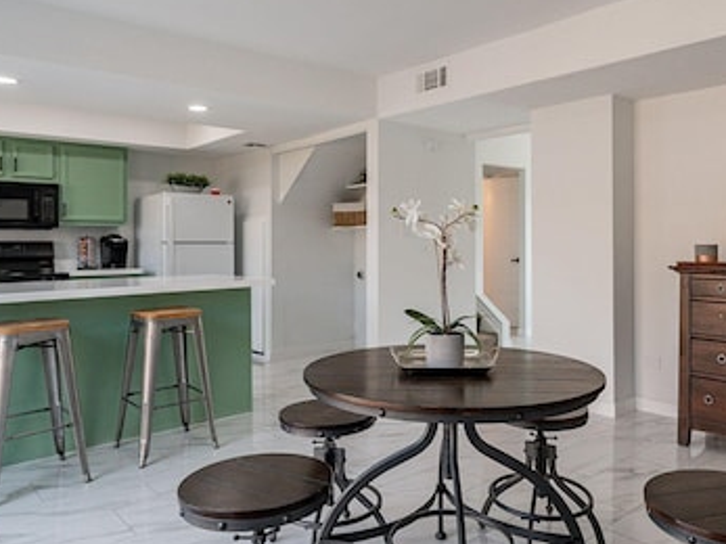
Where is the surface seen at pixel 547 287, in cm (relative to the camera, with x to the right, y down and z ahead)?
(134, 11, 433)

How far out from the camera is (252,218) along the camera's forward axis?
21.5 ft

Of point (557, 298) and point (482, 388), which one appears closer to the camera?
point (482, 388)

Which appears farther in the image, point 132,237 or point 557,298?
point 132,237

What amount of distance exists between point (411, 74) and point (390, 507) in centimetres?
307

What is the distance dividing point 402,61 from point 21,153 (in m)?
3.65

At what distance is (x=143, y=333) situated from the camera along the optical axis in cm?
367

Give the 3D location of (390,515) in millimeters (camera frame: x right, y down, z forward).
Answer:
(125, 1039, 2653)

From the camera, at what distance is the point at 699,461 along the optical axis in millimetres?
3235

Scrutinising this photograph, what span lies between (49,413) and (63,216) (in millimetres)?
2960

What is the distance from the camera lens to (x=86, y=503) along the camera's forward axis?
2.92 meters

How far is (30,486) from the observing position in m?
3.13

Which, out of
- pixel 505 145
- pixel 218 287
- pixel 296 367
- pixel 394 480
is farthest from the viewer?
pixel 505 145

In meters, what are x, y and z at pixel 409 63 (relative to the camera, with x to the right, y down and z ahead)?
(0.34, -1.51, 4.37)

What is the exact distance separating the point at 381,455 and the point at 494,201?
549 centimetres

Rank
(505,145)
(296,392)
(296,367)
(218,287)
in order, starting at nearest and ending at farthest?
(218,287) < (296,392) < (296,367) < (505,145)

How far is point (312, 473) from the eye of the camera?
178 cm

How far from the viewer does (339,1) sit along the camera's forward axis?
3232 millimetres

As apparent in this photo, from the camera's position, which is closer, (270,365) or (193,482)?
(193,482)

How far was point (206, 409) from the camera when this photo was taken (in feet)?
12.3

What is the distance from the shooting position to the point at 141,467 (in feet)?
11.0

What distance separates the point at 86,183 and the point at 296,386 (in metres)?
2.92

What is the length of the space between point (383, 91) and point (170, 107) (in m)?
1.61
